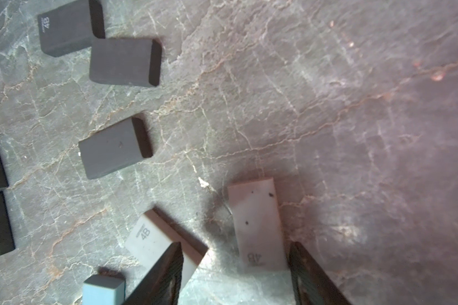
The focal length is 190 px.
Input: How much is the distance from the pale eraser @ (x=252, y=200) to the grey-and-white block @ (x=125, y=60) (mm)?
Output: 108
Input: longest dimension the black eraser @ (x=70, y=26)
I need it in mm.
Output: 47
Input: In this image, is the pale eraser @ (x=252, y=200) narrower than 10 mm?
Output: no
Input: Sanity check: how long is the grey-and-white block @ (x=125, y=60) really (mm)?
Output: 46
